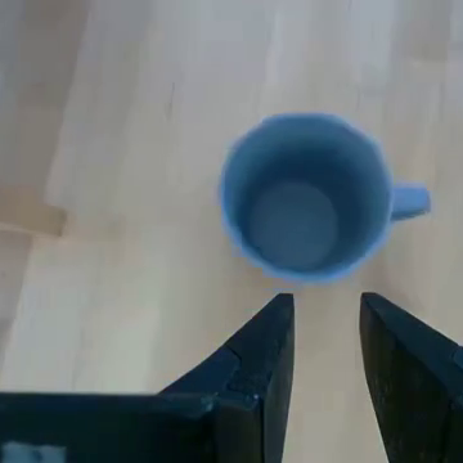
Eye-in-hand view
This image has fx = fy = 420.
<question>A box must be placed so both the handle near column 413, row 199 and the mug near column 313, row 203 are to its right in the image. Which one should it sit just beside, the mug near column 313, row 203 or the handle near column 413, row 199?</question>
<answer>the mug</answer>
<question>With pixel x increasing to the right, is the image centre's x minus the mug near column 313, row 203's x-coordinate positive or negative?</question>
<answer>negative</answer>
